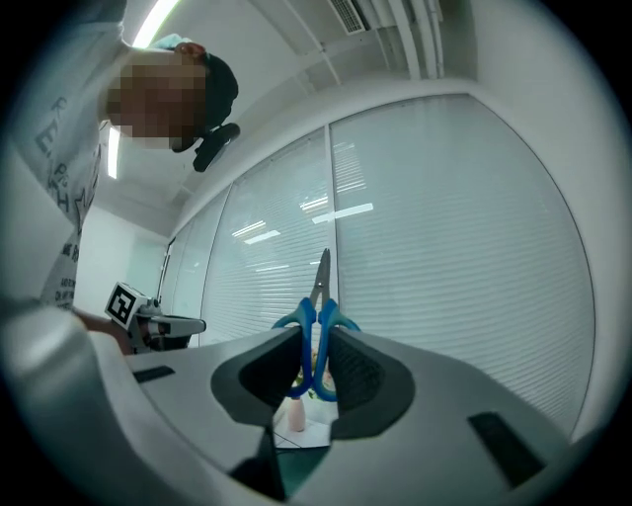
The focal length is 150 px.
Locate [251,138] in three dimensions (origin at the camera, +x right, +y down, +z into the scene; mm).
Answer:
(-886, -1535, 1611)

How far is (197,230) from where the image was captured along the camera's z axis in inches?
59.10

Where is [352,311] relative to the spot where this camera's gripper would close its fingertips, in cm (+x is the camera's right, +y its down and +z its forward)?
(12.3, 14.3, 37.1)

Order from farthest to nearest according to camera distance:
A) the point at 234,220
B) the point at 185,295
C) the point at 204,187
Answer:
1. the point at 204,187
2. the point at 185,295
3. the point at 234,220

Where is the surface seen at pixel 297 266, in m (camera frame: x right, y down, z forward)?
(-0.086, 0.055, 0.637)

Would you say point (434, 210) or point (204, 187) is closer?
point (434, 210)

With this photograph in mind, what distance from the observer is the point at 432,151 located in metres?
0.484

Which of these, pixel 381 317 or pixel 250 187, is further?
pixel 250 187

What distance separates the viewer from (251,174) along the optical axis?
1.187 m

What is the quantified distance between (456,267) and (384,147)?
0.623 metres

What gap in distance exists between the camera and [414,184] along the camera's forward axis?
1.621 feet

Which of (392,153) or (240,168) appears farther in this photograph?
(240,168)

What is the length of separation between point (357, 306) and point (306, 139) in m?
1.164

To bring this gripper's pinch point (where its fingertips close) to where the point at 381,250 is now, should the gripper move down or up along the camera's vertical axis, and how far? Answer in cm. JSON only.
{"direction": "up", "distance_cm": 6.3}

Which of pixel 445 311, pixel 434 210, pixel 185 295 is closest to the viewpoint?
pixel 445 311

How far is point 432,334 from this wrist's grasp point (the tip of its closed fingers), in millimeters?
454

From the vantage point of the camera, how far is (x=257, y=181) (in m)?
1.080

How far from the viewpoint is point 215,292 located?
89.3 cm

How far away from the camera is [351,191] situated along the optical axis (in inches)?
24.60

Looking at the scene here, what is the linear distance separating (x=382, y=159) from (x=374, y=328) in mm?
705

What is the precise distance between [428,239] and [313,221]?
18.30 inches

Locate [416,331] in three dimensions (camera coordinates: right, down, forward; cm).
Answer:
(29.3, 23.2, 36.7)

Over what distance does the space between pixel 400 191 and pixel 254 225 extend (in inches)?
32.10

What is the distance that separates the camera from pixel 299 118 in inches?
44.50

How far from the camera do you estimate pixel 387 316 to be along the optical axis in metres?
0.421

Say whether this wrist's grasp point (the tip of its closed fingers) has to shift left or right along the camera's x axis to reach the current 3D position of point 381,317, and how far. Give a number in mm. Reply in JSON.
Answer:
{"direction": "right", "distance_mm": 209}

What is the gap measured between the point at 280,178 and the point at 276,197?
16.7 centimetres
